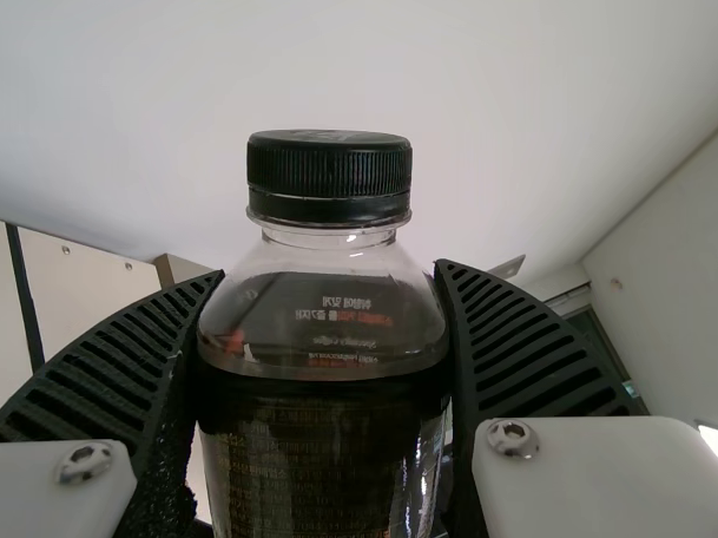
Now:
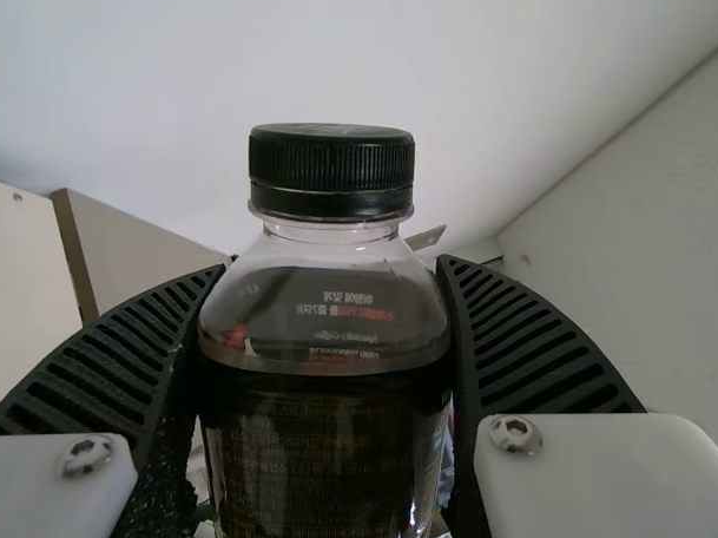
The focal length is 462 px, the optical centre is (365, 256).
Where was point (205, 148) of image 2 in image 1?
hidden
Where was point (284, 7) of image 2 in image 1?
[349, 70]
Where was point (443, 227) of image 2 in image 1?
[522, 257]
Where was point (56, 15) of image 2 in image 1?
[156, 108]
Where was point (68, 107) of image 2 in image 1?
[167, 183]
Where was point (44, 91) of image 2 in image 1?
[147, 172]
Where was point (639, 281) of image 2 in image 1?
out of view
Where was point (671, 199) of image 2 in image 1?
out of view
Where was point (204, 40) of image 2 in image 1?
[279, 110]
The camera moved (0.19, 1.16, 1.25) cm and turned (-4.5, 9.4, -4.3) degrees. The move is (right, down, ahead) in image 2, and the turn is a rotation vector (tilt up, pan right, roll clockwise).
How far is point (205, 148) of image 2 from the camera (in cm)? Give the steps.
Match in image 1: hidden, so can't triangulate
Depth by eye: about 83.5 cm
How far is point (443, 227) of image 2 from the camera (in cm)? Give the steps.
Match in image 1: (522, 257)
Lens distortion: small
Without the rotation = (522, 257) rotated by (4.5, -9.4, 4.3) degrees = (442, 230)
Shift in y = 230 - 227 = 3 px, too small to triangulate
Depth by eye: about 193.9 cm
